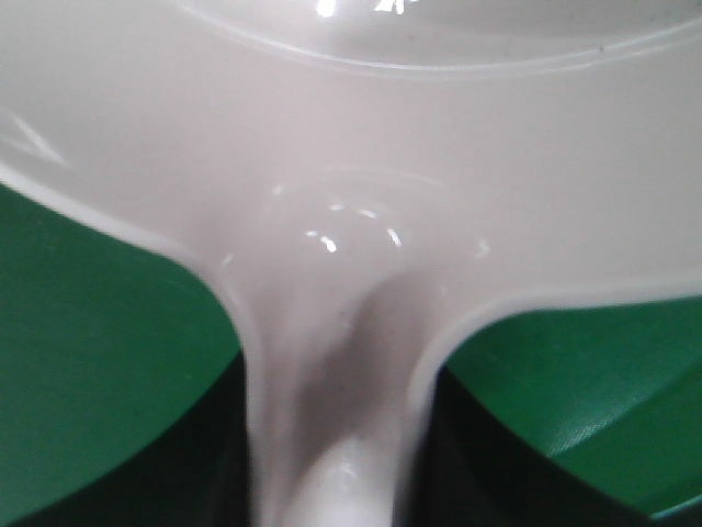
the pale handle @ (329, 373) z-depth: 10.3 centimeters
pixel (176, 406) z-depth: 21.7 centimeters
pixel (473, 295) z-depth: 11.0 centimeters
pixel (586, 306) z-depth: 14.0 centimeters
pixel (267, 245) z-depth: 10.9 centimeters
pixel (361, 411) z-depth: 10.1 centimeters
